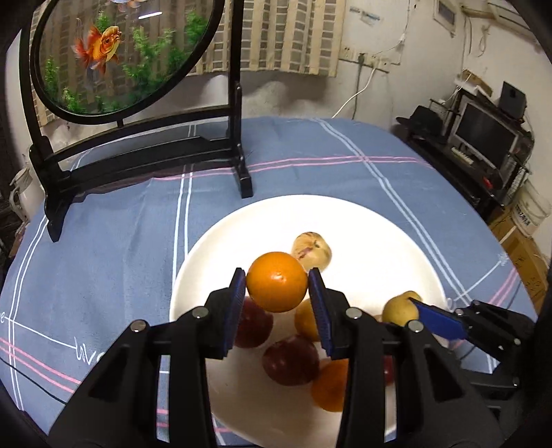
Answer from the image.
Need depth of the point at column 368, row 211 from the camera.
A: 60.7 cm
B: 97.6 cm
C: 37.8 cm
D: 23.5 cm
D
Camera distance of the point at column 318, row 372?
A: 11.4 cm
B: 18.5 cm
A
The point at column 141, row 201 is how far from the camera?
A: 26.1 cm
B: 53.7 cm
A
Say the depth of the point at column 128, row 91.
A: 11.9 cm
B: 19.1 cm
B
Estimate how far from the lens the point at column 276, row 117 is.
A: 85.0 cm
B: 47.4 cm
B
